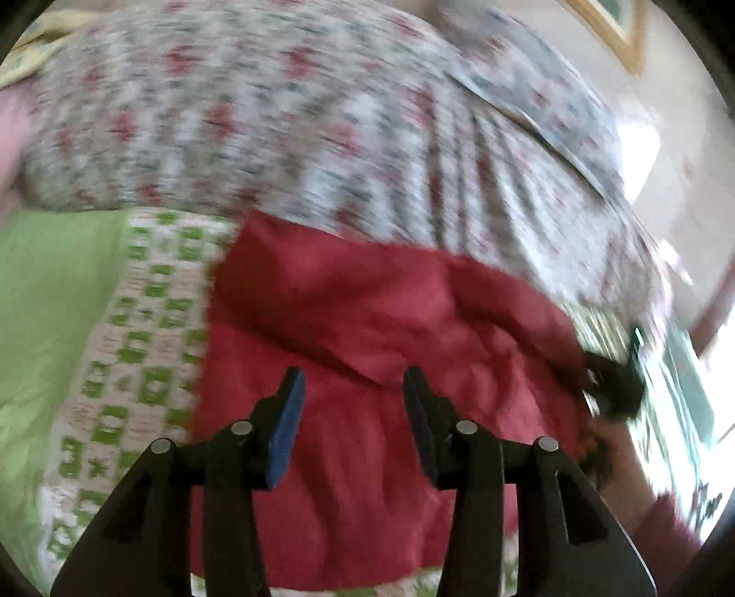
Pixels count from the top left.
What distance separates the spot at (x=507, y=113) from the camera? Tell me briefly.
It's about 31.0 cm away.
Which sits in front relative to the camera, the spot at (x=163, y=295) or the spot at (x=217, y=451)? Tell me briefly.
It looks like the spot at (x=217, y=451) is nearer.
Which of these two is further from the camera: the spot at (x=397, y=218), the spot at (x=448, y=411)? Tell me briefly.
The farther one is the spot at (x=397, y=218).
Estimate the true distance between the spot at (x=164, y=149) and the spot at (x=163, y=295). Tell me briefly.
Best guess: 18.4 cm.
